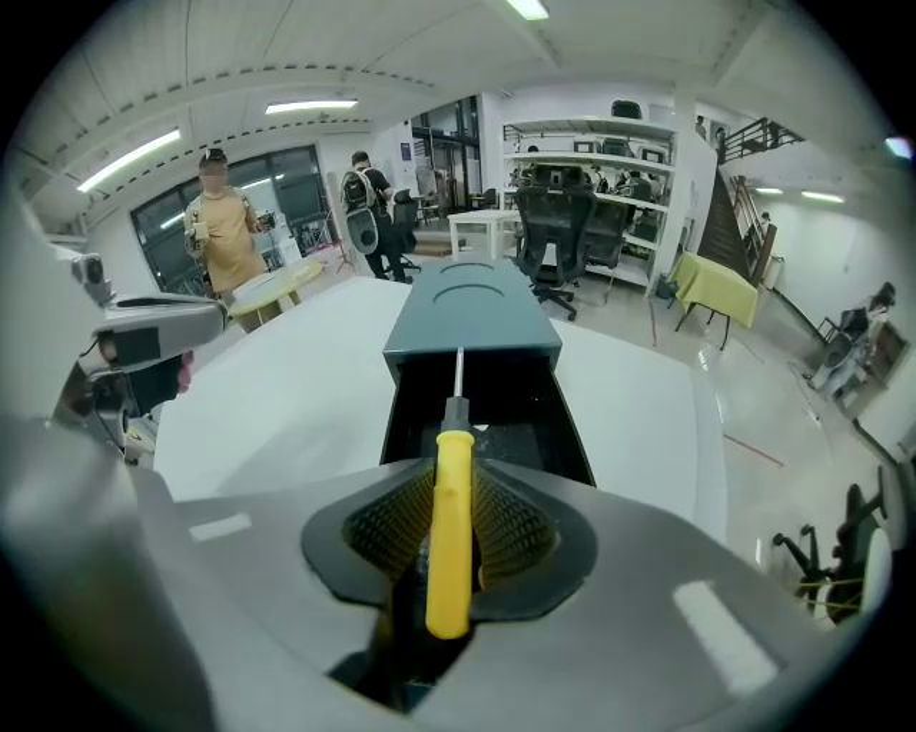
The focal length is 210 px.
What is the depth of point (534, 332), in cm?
18.1
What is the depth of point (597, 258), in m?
1.71
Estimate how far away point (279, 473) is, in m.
0.17
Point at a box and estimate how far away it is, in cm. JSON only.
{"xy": [473, 335], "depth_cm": 18.6}
